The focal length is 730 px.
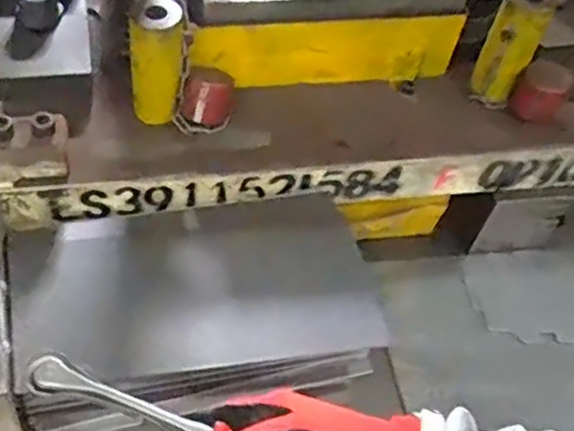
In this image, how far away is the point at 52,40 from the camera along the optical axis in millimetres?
642

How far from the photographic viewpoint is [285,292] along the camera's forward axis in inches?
21.63

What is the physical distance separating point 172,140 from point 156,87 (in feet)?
0.14

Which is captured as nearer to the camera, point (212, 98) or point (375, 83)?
point (212, 98)

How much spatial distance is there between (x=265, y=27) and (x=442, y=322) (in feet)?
0.99

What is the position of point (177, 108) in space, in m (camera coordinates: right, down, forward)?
(-0.091, -0.088, 0.599)

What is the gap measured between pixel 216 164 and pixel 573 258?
0.38 meters

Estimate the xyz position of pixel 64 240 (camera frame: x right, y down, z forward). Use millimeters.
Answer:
(-161, 18, 516)

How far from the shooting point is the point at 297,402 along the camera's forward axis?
42.2 centimetres

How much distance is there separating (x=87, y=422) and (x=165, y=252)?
135 mm

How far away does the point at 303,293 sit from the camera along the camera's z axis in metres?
0.55

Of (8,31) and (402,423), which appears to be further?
(8,31)

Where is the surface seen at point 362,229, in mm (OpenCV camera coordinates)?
(69, 14, 688)

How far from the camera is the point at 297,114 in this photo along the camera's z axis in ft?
2.08

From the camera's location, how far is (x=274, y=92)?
637 mm

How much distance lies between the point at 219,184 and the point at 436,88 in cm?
22.2

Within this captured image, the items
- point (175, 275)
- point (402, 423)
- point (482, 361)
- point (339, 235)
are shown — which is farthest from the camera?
point (482, 361)

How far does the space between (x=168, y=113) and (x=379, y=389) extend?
29.3 centimetres

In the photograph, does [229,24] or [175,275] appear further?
[229,24]

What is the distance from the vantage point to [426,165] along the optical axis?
63.2 cm

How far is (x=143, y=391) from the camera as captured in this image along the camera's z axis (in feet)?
1.54

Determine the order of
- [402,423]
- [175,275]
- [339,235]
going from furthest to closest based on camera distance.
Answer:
[339,235], [175,275], [402,423]

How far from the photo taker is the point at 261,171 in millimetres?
595
